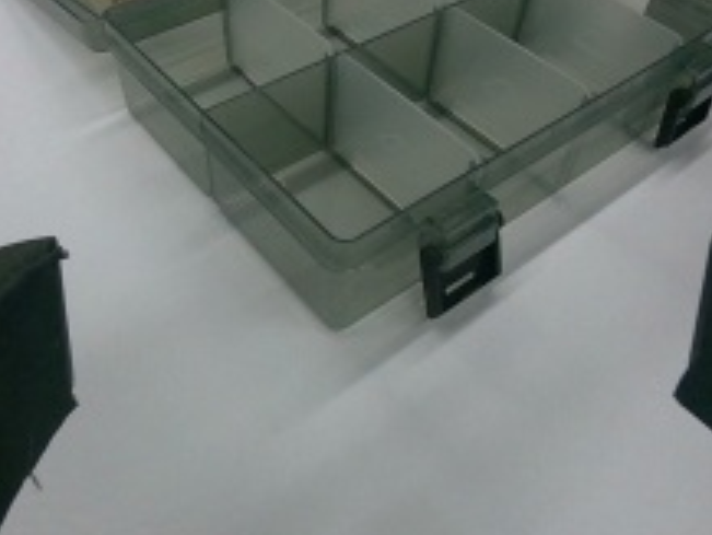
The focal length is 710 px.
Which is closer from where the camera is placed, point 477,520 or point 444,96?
point 477,520

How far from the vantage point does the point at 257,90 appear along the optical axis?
209 millimetres

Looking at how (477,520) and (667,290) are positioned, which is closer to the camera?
(477,520)

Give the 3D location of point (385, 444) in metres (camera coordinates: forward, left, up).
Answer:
(0.186, -0.007, -0.045)

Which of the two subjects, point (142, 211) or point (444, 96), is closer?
point (142, 211)

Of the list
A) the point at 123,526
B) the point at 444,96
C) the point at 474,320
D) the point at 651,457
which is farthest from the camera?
the point at 444,96

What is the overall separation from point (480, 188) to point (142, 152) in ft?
0.40

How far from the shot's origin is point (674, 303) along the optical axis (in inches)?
8.71

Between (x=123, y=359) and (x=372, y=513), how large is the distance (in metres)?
0.08

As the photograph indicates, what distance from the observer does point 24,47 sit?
28.3 centimetres

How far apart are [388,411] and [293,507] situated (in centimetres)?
3.5

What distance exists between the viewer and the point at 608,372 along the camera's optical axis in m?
0.20

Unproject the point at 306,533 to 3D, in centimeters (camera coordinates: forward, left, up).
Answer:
(17.1, 1.2, -6.2)

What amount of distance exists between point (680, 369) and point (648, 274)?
1.34 inches

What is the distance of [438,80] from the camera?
0.26 m

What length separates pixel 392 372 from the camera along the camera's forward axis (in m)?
0.20

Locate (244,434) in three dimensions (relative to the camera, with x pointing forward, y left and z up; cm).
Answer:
(18.5, 2.9, -4.3)

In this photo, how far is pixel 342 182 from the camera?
24.2 cm

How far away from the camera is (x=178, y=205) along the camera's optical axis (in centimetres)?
23.4

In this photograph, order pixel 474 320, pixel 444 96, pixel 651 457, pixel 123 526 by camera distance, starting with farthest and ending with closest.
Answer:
1. pixel 444 96
2. pixel 474 320
3. pixel 651 457
4. pixel 123 526

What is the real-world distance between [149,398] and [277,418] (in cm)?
3.5

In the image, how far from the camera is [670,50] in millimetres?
227

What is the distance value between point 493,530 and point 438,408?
0.03 meters
